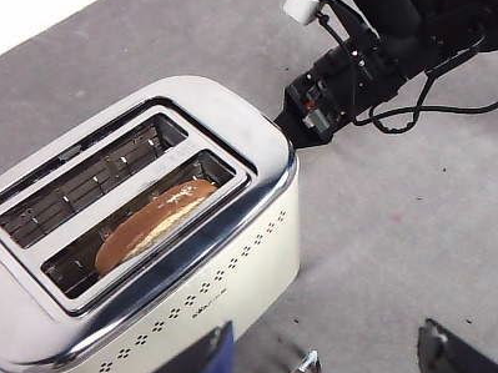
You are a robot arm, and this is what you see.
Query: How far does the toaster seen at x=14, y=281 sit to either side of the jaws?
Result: Close to 19.9 cm left.
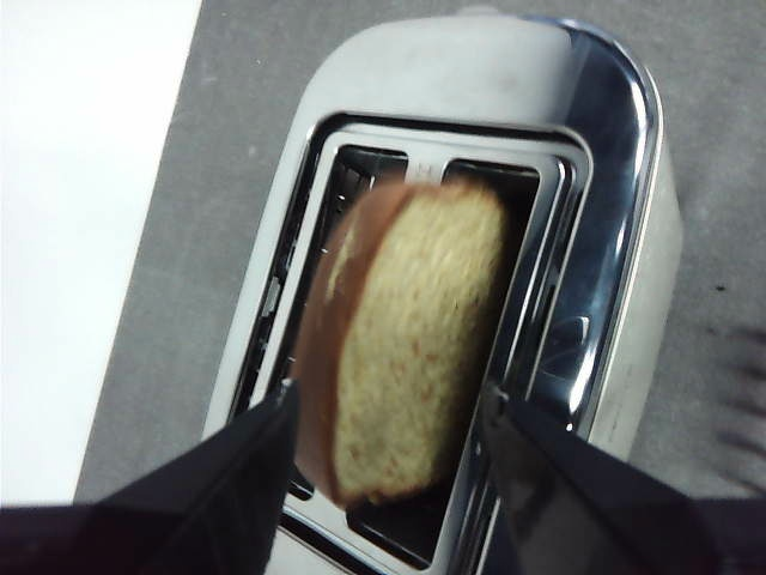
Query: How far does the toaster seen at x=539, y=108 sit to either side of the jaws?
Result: Close to 5.0 cm right.
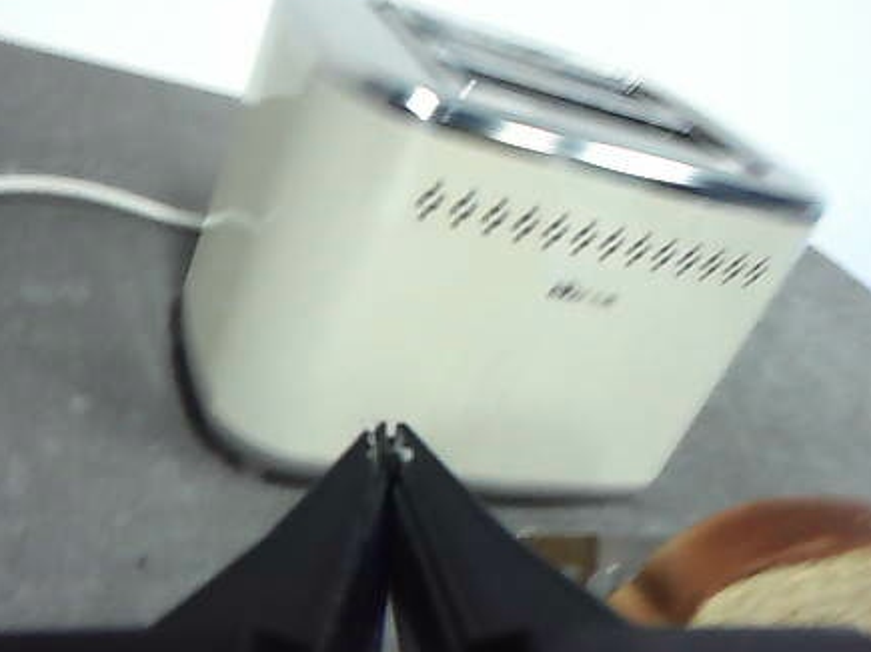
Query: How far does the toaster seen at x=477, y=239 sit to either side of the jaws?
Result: Close to 3.2 cm right.
